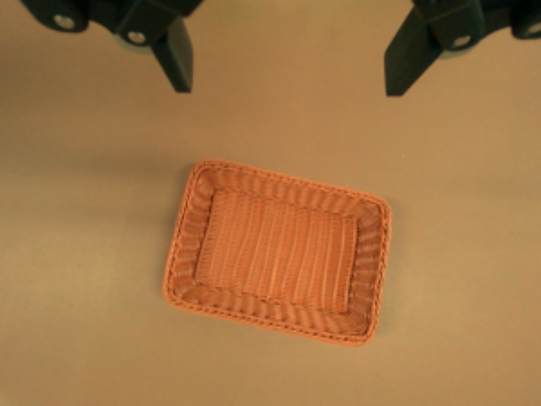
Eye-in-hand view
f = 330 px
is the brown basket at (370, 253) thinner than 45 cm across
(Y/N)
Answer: Y
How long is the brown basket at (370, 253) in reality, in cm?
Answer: 34.7 cm
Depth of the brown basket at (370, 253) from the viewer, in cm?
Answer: 55.9 cm
